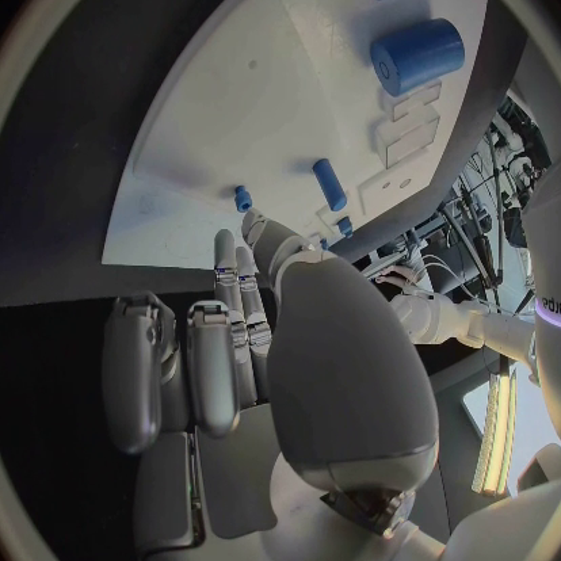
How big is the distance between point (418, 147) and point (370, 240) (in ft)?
1.287

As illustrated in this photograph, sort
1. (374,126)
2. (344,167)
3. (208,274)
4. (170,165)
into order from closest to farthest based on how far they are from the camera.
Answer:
(170,165) → (374,126) → (344,167) → (208,274)

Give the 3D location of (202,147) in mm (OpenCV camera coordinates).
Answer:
(-50, -69, 101)

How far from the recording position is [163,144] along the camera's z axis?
8.6cm

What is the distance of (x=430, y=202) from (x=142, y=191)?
2.129 ft

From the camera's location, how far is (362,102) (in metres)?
0.113

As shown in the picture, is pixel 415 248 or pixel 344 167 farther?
pixel 415 248

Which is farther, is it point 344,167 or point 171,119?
point 344,167

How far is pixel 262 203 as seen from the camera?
181mm

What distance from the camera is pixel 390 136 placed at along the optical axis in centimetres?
13.6

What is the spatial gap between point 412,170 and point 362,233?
0.219 m

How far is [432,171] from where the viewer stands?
0.252 metres

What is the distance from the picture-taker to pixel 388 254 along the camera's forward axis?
1.491 m

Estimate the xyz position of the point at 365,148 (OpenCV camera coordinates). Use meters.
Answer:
(0.089, -0.115, 0.165)

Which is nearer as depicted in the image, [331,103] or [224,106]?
[224,106]

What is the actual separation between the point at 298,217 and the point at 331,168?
99 mm

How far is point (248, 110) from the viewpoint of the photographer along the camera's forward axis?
9.3 cm

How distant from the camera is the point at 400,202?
0.342m

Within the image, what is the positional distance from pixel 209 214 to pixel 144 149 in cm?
9.2

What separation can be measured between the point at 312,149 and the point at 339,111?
0.034m

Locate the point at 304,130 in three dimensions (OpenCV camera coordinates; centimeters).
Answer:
(1.7, -9.1, 12.0)

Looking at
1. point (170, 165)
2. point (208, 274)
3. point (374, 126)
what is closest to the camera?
point (170, 165)

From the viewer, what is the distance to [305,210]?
0.762 feet
